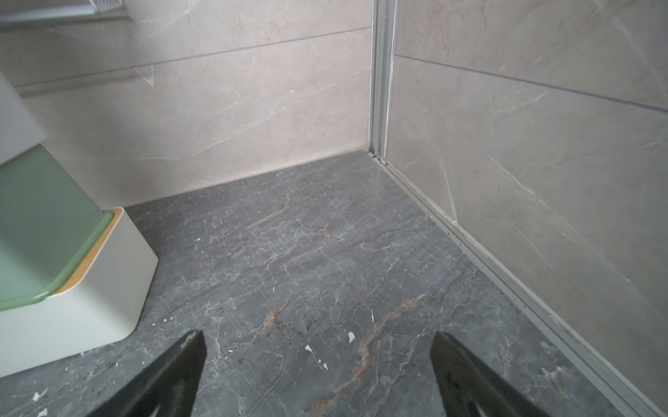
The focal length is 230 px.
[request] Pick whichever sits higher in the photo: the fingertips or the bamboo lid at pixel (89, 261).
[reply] the bamboo lid at pixel (89, 261)
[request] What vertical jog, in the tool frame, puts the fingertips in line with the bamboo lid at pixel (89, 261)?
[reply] 6.2 cm down
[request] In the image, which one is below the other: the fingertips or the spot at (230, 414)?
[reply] the spot at (230, 414)
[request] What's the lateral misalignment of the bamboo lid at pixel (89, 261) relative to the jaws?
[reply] 23.7 cm left
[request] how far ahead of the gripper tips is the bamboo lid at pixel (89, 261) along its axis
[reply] 12.6 cm
